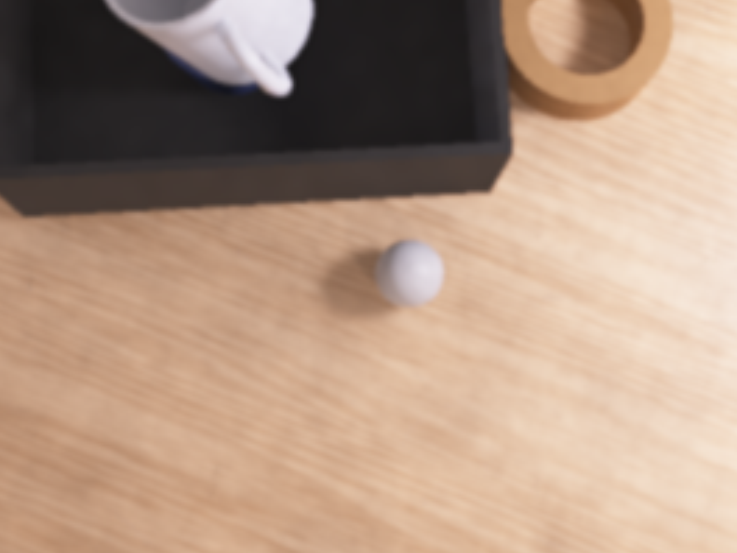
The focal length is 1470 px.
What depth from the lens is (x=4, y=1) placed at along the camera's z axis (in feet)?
2.87

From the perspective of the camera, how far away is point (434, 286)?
0.92 m

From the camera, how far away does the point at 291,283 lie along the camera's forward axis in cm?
95.0

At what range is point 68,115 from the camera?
0.96 metres

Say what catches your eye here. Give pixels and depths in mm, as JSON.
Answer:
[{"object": "ball", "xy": [408, 272], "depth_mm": 910}]

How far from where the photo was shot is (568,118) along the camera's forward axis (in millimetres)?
964

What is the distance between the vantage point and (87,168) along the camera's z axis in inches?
32.85

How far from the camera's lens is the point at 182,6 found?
0.88 m

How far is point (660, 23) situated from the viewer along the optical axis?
932 mm
